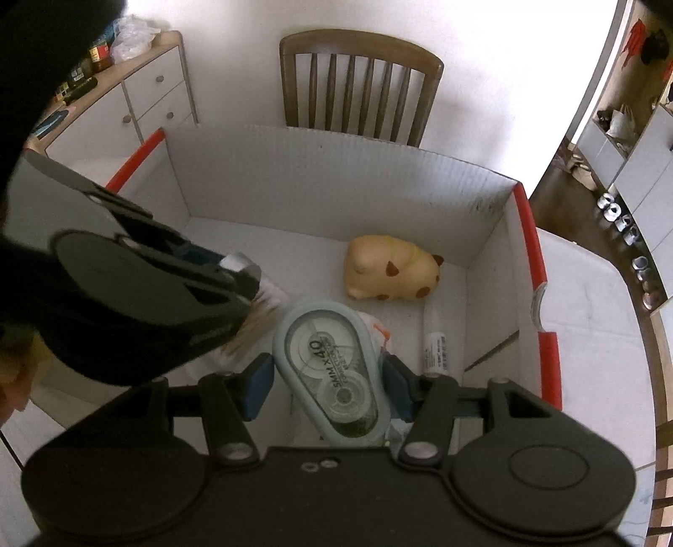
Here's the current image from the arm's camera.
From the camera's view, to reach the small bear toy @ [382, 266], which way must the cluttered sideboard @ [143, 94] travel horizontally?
Right.
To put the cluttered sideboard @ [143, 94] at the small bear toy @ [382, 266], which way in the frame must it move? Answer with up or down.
Down.
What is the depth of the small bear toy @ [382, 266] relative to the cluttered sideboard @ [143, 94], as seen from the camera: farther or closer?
Closer.
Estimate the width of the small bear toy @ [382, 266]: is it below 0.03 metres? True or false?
False.
